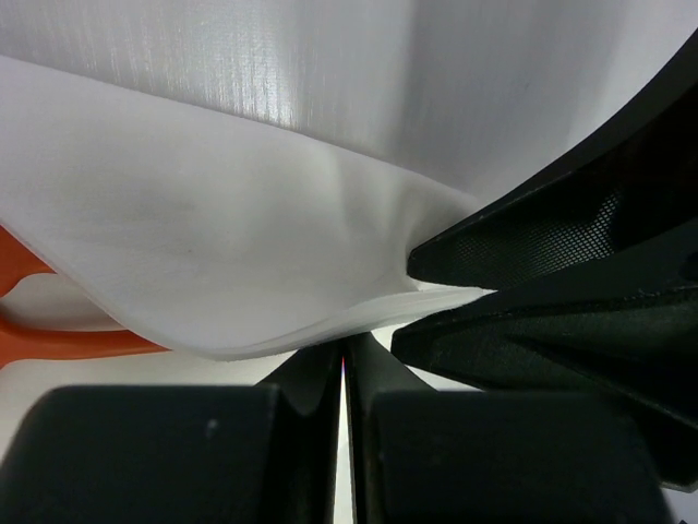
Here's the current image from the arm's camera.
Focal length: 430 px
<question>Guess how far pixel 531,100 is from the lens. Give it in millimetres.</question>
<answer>168 millimetres or so.</answer>
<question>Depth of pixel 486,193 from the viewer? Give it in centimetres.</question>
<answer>Somewhere near 17.8 centimetres.</answer>
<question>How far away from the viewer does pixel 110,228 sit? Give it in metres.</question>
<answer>Roughly 0.107 metres from the viewpoint.</answer>
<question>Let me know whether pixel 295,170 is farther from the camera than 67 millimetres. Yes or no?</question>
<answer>Yes</answer>
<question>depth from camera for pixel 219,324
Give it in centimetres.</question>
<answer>13.2 centimetres or so.</answer>
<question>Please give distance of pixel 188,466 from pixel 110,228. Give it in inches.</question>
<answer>My estimate is 3.7 inches.</answer>
